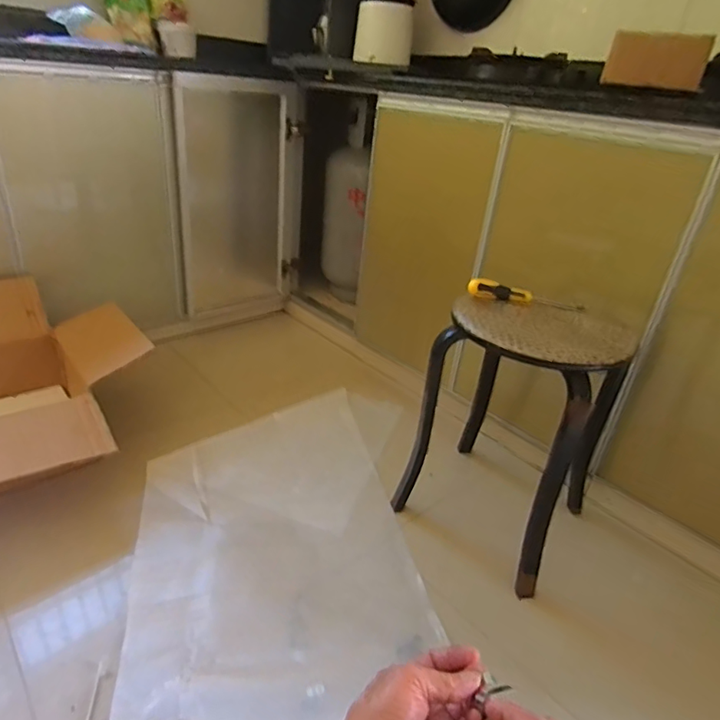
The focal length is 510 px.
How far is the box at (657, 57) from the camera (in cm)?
87.5
